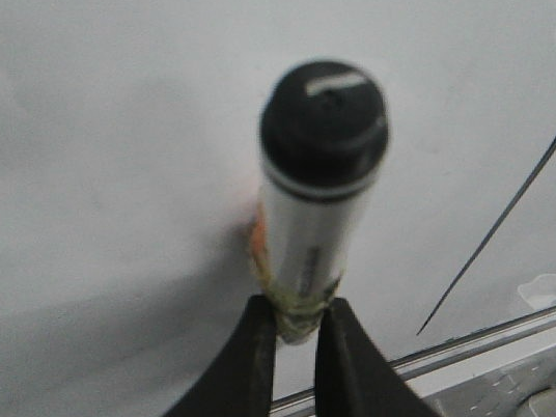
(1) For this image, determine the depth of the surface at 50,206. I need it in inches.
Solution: Approx. 4.1 inches
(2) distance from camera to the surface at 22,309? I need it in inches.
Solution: Approx. 4.8 inches
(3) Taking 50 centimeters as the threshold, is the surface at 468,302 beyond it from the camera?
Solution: No
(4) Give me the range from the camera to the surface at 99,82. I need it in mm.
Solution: Approx. 88 millimeters
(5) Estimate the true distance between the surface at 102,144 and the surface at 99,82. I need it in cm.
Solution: Approx. 1.4 centimeters
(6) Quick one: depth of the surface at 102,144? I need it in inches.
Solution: Approx. 3.8 inches
